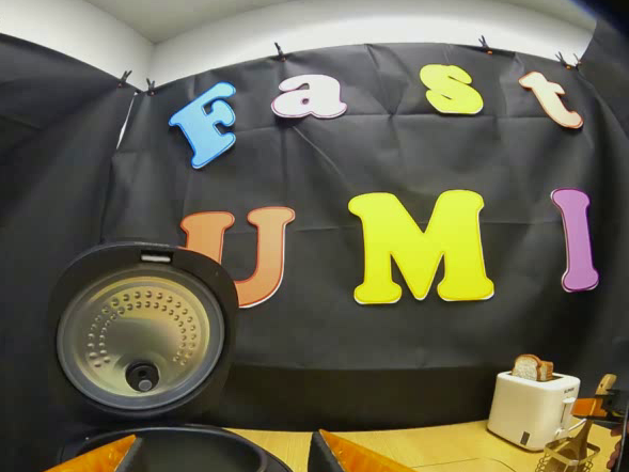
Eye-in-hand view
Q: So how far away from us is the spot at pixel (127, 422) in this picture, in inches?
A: 10.9 in.
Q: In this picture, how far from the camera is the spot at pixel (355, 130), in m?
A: 0.881 m.
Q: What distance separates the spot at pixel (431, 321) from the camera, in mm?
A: 705 mm.
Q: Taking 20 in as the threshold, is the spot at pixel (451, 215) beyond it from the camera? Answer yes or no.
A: Yes.
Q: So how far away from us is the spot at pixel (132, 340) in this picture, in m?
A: 0.308 m.
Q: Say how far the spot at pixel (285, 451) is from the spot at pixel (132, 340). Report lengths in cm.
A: 43.8 cm.
